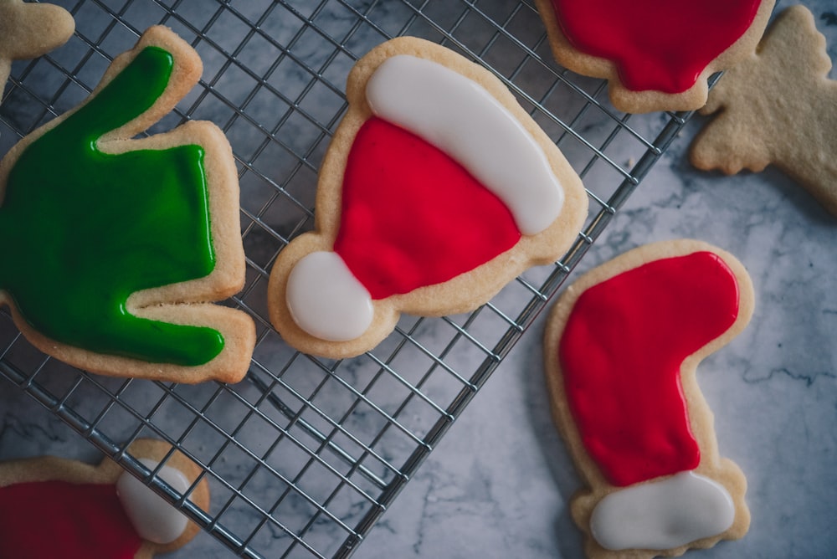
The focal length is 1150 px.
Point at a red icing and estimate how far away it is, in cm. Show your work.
Location: (644, 362)
Opposite edges: (607, 478), (677, 257)
Size in pixels = sqrt((677 - 607)**2 + (478 - 257)**2) = 232 px
Actual size ~ 6.6 cm
Depth = focal length * actual size / size in pixels = 1150 * 6.6 / 232 = 32.7 cm
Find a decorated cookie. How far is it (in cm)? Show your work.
Location: (421, 203)
Opposite edges: (295, 346), (511, 95)
Size in pixels = sqrt((511 - 295)**2 + (346 - 95)**2) = 331 px
Actual size ~ 8.3 cm
Depth = focal length * actual size / size in pixels = 1150 * 8.3 / 331 = 28.8 cm
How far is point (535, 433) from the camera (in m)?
0.338
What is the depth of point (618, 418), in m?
0.327
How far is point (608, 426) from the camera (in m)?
0.328
